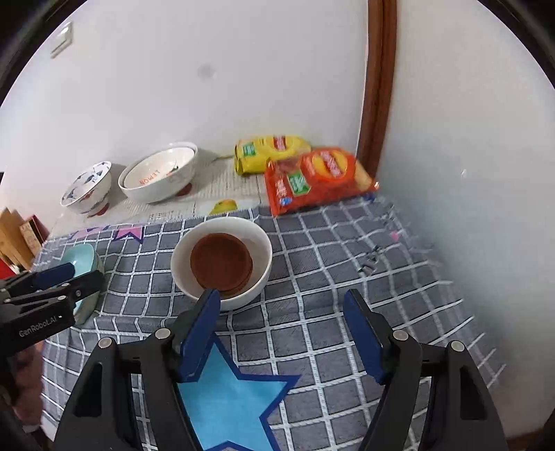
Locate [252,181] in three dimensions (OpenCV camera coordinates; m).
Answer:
(-0.061, -0.114, 0.432)

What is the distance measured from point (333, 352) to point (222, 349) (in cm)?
12.6

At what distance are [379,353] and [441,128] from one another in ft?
1.458

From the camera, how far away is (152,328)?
21.9cm

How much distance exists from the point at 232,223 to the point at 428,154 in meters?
0.420

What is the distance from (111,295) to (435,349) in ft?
1.263

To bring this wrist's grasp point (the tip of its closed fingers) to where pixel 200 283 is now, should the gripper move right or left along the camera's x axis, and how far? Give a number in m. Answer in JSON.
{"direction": "left", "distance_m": 0.094}

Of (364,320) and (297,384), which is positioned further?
(297,384)

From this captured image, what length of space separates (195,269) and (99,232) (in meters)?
0.303

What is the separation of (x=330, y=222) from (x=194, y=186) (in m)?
0.298

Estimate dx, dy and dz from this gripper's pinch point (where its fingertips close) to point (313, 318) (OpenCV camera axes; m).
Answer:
(0.035, 0.061, 0.109)

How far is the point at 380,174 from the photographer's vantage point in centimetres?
56.1

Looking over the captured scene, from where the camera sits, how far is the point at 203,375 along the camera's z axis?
0.193 m

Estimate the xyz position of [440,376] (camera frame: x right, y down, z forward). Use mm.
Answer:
(60, 53, 51)

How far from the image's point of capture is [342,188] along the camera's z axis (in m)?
0.349

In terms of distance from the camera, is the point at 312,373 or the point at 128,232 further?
the point at 128,232

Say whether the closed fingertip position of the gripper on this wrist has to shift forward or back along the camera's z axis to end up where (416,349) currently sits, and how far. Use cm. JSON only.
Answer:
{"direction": "back", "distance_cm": 6.9}

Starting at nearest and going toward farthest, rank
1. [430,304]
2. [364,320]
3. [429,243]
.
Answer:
[364,320] → [430,304] → [429,243]

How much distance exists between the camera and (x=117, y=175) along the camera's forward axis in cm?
47.0

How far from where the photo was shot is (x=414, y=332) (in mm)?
210

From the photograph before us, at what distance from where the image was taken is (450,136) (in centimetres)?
27.9

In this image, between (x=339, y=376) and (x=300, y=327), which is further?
(x=300, y=327)

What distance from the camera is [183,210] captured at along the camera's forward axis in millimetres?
365

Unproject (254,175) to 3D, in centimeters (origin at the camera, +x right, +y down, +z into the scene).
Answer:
(-6.0, -13.3, 44.9)

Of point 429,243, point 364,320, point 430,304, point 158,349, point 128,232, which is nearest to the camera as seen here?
point 158,349

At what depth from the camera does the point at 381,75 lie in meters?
0.378

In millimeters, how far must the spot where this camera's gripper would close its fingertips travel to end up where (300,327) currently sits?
125
